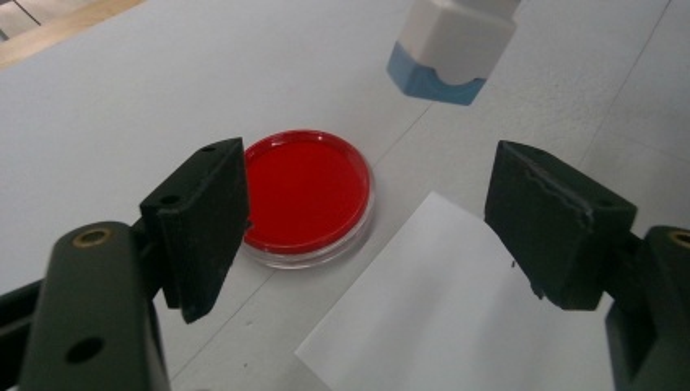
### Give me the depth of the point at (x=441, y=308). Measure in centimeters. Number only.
15.4

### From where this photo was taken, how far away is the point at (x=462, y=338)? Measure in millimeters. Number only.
146

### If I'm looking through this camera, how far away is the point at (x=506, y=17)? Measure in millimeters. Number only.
97

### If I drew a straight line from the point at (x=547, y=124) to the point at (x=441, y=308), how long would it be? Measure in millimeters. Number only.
138

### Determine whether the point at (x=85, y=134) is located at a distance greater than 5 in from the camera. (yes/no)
yes

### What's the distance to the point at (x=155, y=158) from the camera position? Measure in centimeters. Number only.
21.4

